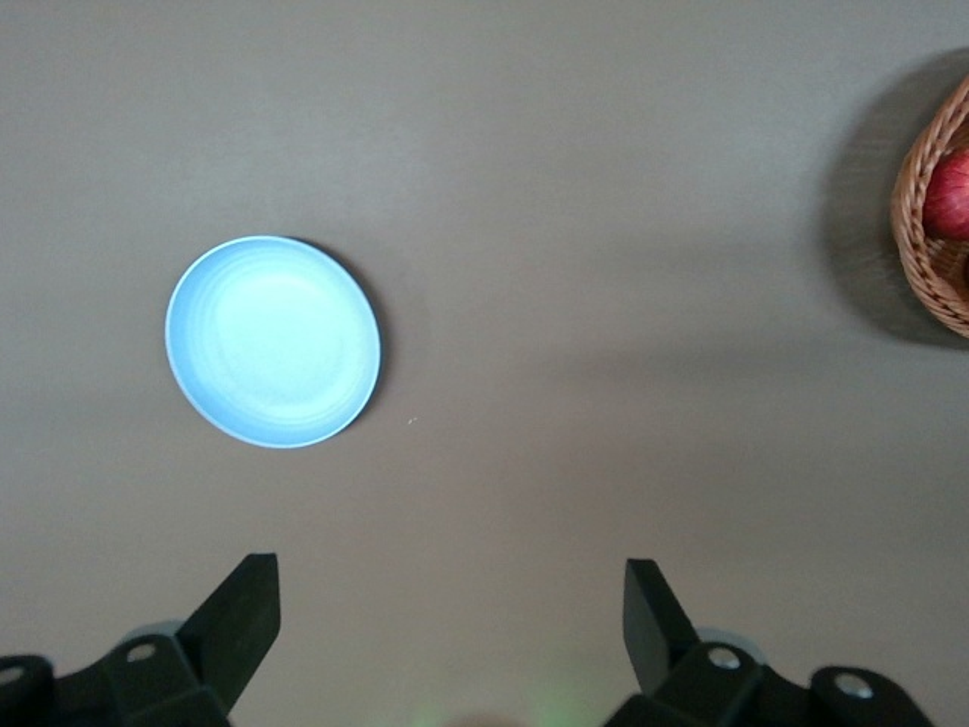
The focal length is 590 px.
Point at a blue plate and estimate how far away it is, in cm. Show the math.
Pixel: (270, 326)
Edges: (167, 342), (379, 342)
Apparent size = 379 - 167 = 212 px
Physical size: about 19.8 cm
Depth = focal length * physical size / apparent size = 590 * 19.8 / 212 = 55.1 cm
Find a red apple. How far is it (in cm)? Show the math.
Pixel: (947, 196)
Edges: (945, 156), (945, 237)
Apparent size = 237 - 156 = 81 px
Physical size: about 6.1 cm
Depth = focal length * physical size / apparent size = 590 * 6.1 / 81 = 44.4 cm
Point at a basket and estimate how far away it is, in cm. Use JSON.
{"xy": [933, 264], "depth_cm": 50.7}
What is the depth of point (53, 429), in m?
0.59
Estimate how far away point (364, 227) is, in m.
0.53
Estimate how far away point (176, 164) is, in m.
0.52
